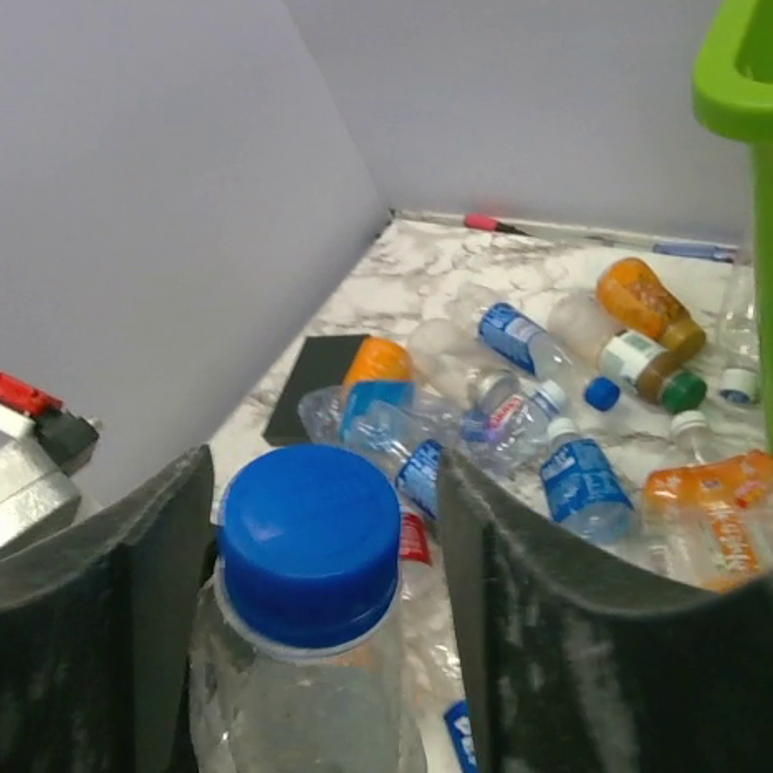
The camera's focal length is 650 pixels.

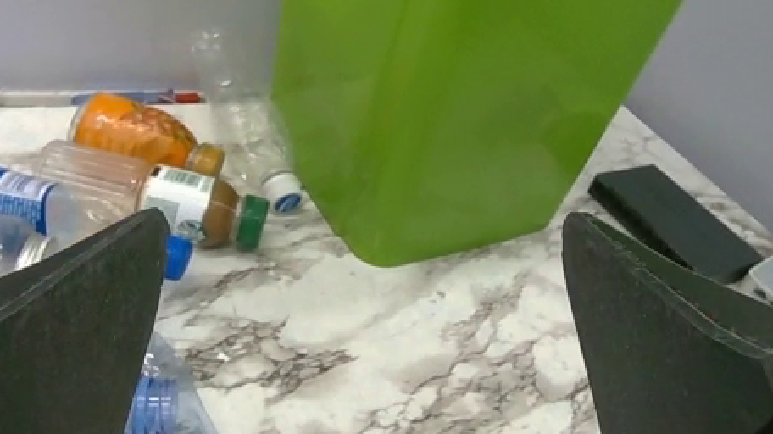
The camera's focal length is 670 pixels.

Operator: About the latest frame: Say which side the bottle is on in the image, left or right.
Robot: Left.
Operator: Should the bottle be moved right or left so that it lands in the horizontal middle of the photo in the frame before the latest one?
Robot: Left.
